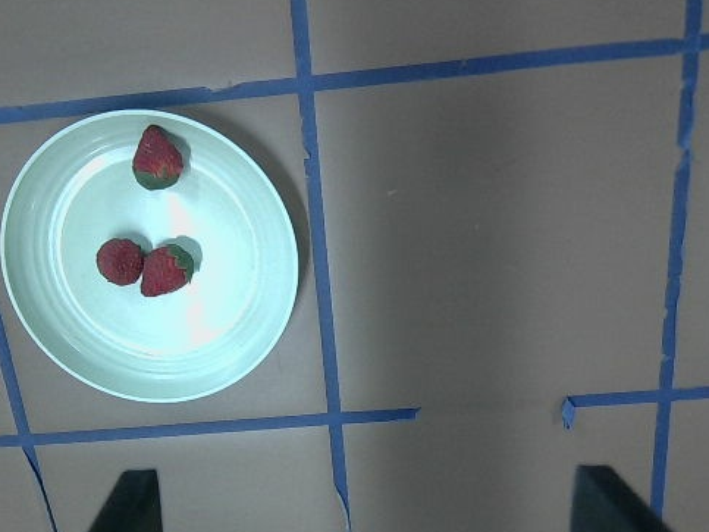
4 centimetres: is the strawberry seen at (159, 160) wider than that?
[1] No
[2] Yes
1
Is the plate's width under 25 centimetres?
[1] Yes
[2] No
1
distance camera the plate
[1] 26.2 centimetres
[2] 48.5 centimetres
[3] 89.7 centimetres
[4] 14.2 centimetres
2
